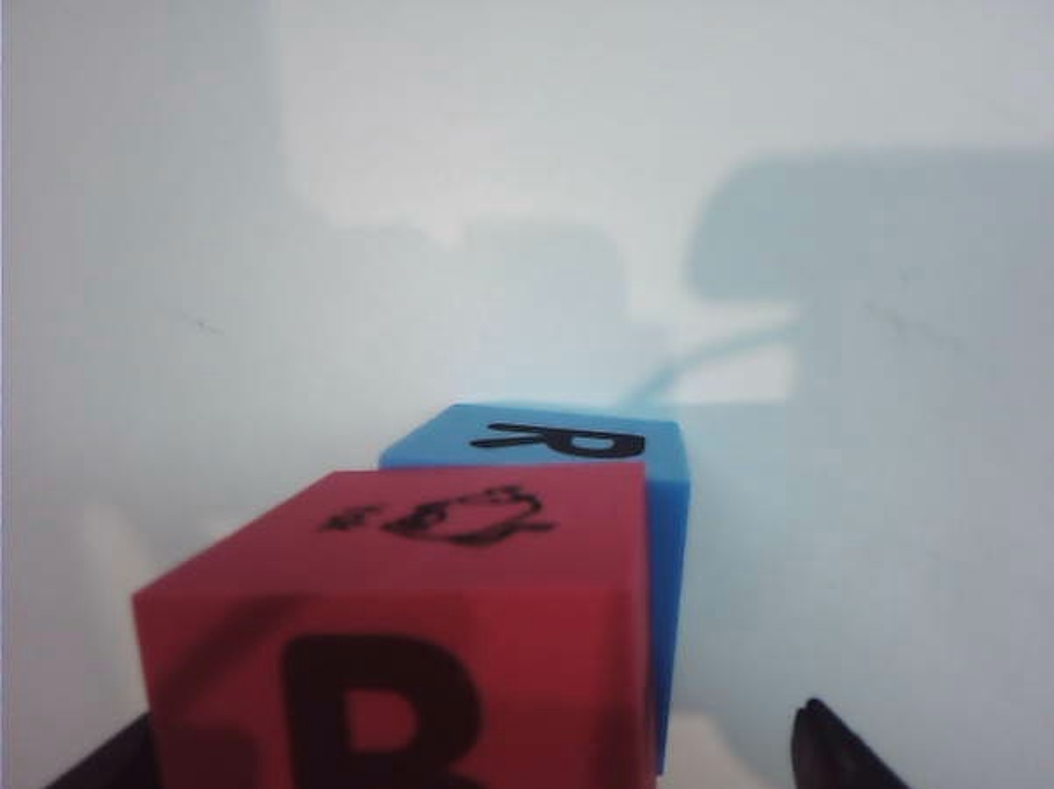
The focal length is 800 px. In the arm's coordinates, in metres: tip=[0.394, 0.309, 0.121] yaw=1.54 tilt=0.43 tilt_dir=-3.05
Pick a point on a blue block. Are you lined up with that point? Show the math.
Blue block: at (469, 433)
Where the gripper would land: (496, 728)
Error right in the picture ≈ -0.014 m
Error up in the picture ≈ 0.028 m
Picture right, in the arm's axes = (cos(yaw), sin(yaw)) = (cos(1.54), sin(1.54)) = (0.031, 1.000)
Picture up, in the arm's axes = (-sin(yaw), cos(yaw)) = (-1.000, 0.031)
Move = error right × picture right + error up × picture up = -0.014 × (0.031, 1.000) + 0.028 × (-1.000, 0.031) = (-0.028, -0.013) m
New position = tip + move = (0.394, 0.309) + (-0.028, -0.013) = (0.366, 0.296) m
Length of the move = √((-0.028)² + (-0.013)²) = 0.031 m
Lined up (within 0.02 m)? 0.031 ≥ 0.02, so no
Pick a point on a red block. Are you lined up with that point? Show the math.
Red block: at (407, 658)
Where the gripper would land: (496, 728)
Error right in the picture ≈ -0.005 m
Error up in the picture ≈ 0.016 m
Picture right, in the arm's axes = (cos(yaw), sin(yaw)) = (cos(1.54), sin(1.54)) = (0.031, 1.000)
Picture up, in the arm's axes = (-sin(yaw), cos(yaw)) = (-1.000, 0.031)
Move = error right × picture right + error up × picture up = -0.005 × (0.031, 1.000) + 0.016 × (-1.000, 0.031) = (-0.016, -0.005) m
New position = tip + move = (0.394, 0.309) + (-0.016, -0.005) = (0.378, 0.304) m
Length of the move = √((-0.016)² + (-0.005)²) = 0.017 m
Lined up (within 0.02 m)? 0.017 < 0.02, so yes
